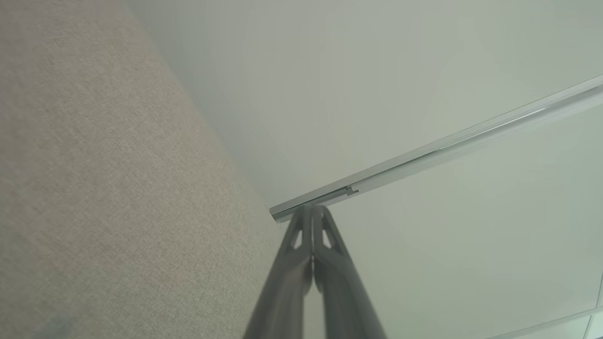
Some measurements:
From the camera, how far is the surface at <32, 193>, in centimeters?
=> Approx. 14.7 centimeters
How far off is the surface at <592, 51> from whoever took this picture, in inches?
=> Approx. 22.9 inches
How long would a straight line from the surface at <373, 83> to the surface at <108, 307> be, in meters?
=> Approx. 0.619 meters
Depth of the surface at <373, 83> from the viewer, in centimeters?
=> Approx. 63.4 centimeters
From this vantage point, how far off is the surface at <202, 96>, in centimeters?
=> Approx. 64.1 centimeters
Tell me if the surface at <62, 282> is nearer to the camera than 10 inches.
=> Yes
